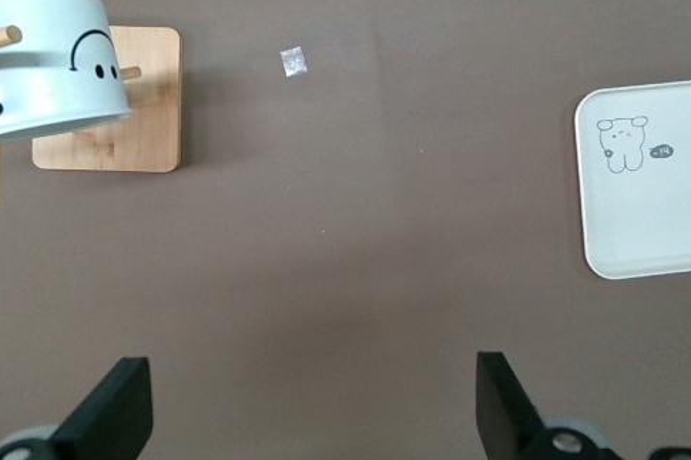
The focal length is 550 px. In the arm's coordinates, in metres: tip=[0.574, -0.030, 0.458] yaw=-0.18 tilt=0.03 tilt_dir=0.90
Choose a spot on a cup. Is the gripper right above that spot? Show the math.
Cup: pixel (52, 84)
Spot straight below the gripper: (338, 188)
Gap right in the image ≈ -0.170 m
Gap up in the image ≈ 0.101 m
Image right, in the arm's axes = (cos(yaw), sin(yaw)) = (cos(-0.18), sin(-0.18)) = (0.984, -0.179)
Image up, in the arm's axes = (-sin(yaw), cos(yaw)) = (0.179, 0.984)
Move = gap right * image right + gap up * image up = -0.170 * (0.984, -0.179) + 0.101 * (0.179, 0.984) = (-0.149, 0.130) m
New position = tip + move = (0.574, -0.030) + (-0.149, 0.130) = (0.425, 0.100) m
Distance to move = sqrt((-0.149)^2 + 0.130^2) = 0.198 m
Lined up (within 0.02 m)? 0.198 >= 0.02, so no
